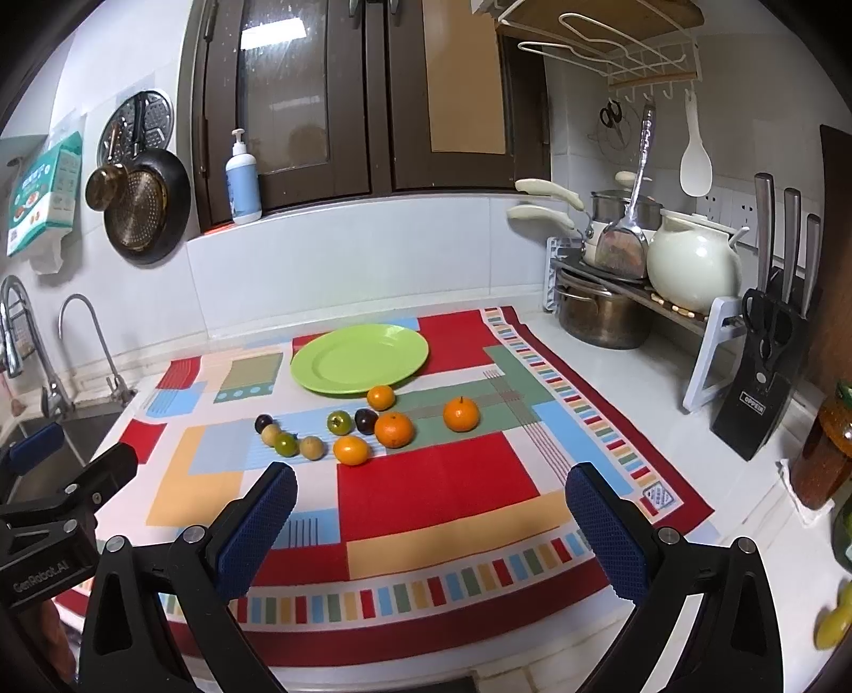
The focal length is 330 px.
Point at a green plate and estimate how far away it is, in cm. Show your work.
Location: (353, 359)
Opposite edges: (292, 375), (426, 341)
Span in pixels = √((426 − 292)² + (375 − 341)²) = 138 px
Actual span ≈ 21.8 cm
Distance = focal length × actual span / span in pixels = 330 × 21.8 / 138 = 52.1 cm
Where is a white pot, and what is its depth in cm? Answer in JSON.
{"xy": [693, 263], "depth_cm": 30.1}
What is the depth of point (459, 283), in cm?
63.3
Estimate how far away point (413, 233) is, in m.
0.56
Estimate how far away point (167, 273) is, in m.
0.47
